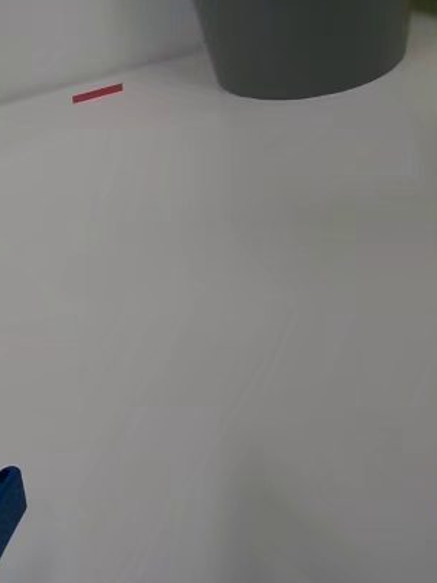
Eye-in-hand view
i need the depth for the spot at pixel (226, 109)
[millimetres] 439 mm
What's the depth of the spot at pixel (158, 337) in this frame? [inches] 10.0 in
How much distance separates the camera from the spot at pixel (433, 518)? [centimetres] 16.6 cm
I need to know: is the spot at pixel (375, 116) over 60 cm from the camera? no
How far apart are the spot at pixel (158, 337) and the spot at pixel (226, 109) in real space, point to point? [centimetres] 24.6 cm
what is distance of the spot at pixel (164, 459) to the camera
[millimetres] 204 mm
